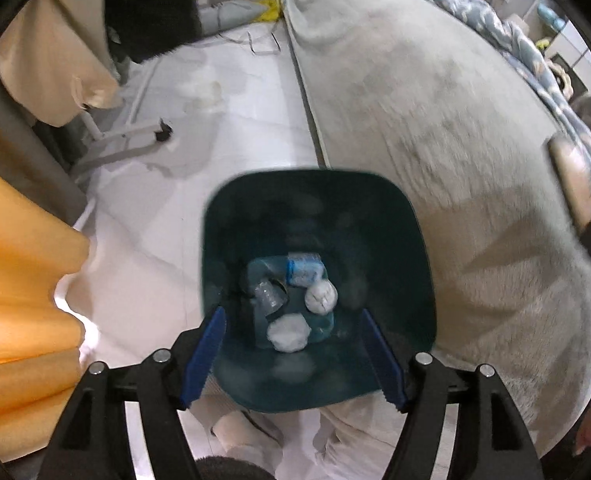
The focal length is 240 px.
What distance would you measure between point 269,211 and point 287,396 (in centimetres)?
20.6

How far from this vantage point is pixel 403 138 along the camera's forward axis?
235 mm

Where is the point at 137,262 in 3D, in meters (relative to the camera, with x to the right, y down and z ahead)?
(-0.337, 0.047, 0.433)

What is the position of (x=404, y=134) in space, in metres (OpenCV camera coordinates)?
(0.123, -0.118, 0.231)

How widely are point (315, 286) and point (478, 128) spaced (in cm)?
37.0

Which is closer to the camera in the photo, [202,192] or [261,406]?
[261,406]

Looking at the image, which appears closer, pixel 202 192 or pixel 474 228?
pixel 474 228

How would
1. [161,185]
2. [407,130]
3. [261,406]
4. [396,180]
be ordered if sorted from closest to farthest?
1. [261,406]
2. [407,130]
3. [396,180]
4. [161,185]

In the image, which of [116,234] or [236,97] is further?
[236,97]

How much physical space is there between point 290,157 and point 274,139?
7.2 centimetres

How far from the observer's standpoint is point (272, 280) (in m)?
0.462

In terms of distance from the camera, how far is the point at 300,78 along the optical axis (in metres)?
0.695

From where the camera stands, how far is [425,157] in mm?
208

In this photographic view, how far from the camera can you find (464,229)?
0.173 m

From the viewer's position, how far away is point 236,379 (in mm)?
188

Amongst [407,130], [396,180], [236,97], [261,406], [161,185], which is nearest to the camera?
[261,406]

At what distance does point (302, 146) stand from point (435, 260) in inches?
18.93

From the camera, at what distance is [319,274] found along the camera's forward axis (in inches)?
17.99

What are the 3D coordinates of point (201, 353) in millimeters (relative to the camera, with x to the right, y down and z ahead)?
(-36, 43, 80)

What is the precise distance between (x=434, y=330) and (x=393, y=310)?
9.0 centimetres

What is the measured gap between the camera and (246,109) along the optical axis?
608 mm

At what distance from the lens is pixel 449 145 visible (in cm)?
18.2

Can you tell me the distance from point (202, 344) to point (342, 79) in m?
0.442
